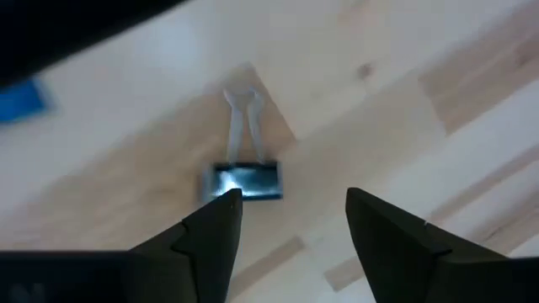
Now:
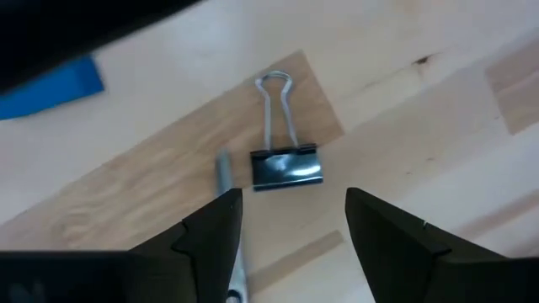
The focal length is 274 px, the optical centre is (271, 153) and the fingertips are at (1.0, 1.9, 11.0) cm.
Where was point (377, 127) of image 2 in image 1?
[328, 136]
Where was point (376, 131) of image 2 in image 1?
[326, 140]
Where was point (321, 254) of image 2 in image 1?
[284, 263]
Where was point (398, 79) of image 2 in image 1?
[344, 88]
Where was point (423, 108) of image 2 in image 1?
[368, 115]
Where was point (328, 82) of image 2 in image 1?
[278, 91]
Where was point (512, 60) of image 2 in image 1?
[442, 68]
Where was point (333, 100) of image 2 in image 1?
[283, 109]
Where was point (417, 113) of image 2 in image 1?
[363, 120]
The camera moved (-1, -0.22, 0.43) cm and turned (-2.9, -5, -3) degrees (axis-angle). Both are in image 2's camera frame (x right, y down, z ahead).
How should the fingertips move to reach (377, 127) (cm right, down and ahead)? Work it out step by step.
Match in image 1: (328, 136)
Lens distortion: small
Without the rotation = (328, 136) rotated by (2.9, 5, 3) degrees = (355, 125)
Disparity in x = 355 − 377 = -22 px
Pixels from centre = 355 − 271 = 84 px
Depth = (focal length × move right − pixels from centre × move ahead) ÷ disparity = (274 × (-1) − 84 × 0.43) ÷ (-22) = (-274 − 36.12) ÷ (-22) = -310.12 ÷ (-22) = 14.1 cm
Right of the camera = (x − centre x) × depth ÷ focal length = (377 − 271) × 14.1 ÷ 274 = 5.5 cm
Down from the camera = (y − centre y) × depth ÷ focal length = (127 − 153) × 14.1 ÷ 274 = -1.3 cm
Offset = (right, down, depth) − fingertips = (5.5, -1.3, 14.1) − (1.0, 1.9, 11.0) = (4.5, -3.2, 3.1) cm
Would the fingertips close on that exact spot? no
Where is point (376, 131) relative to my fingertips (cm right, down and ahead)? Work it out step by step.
Match in image 1: (326, 140)
Lens distortion: small
Without the rotation = (326, 140) rotated by (2.9, 5, 3) degrees = (353, 129)
Disparity in x = 353 − 376 = -23 px
Pixels from centre = 353 − 271 = 82 px
Depth = (focal length × move right − pixels from centre × move ahead) ÷ disparity = (274 × (-1) − 82 × 0.43) ÷ (-23) = (-274 − 35.26) ÷ (-23) = -309.26 ÷ (-23) = 13.4 cm
Right of the camera = (x − centre x) × depth ÷ focal length = (376 − 271) × 13.4 ÷ 274 = 5.1 cm
Down from the camera = (y − centre y) × depth ÷ focal length = (131 − 153) × 13.4 ÷ 274 = -1.1 cm
Offset = (right, down, depth) − fingertips = (5.1, -1.1, 13.4) − (1.0, 1.9, 11.0) = (4.1, -3.0, 2.4) cm
Would the fingertips close on that exact spot? no
